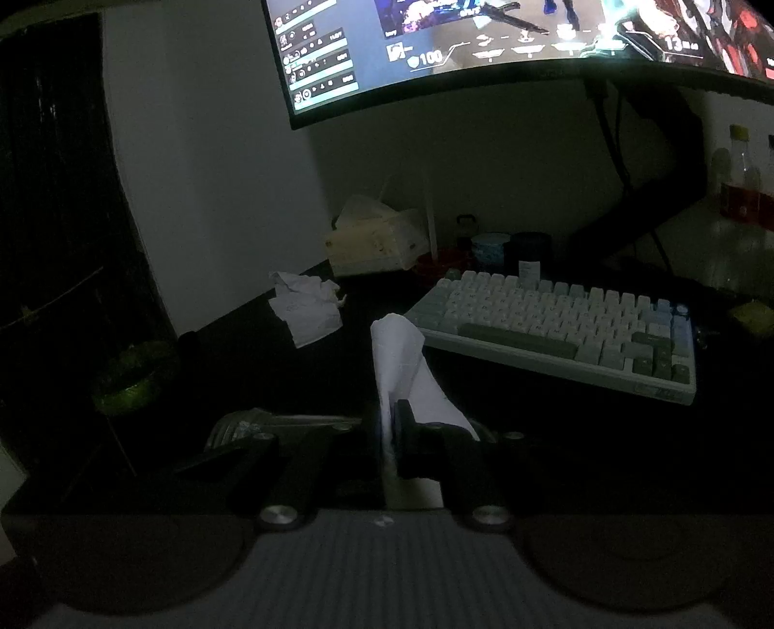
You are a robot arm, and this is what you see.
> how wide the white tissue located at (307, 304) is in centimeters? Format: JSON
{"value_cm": 8.5}
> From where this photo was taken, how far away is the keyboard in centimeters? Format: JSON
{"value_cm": 28.6}
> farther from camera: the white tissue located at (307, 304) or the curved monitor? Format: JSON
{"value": "white tissue"}
